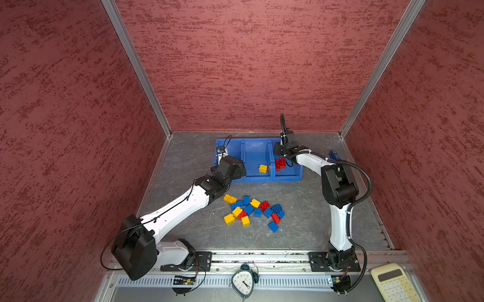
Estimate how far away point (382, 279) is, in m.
0.70
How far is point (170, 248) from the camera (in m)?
0.56
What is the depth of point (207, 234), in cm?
83.1
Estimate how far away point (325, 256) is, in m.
0.77
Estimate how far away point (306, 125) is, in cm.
122.2
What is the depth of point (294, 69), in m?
0.92
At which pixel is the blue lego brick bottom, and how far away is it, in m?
(272, 225), 0.856 m
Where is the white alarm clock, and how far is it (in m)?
(245, 276), 0.693 m
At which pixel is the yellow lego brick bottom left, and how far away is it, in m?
(229, 219), 0.852 m
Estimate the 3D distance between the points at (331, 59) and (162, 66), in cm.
83.8
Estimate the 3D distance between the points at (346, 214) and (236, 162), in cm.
40.4
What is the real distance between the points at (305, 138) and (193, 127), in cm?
75.4
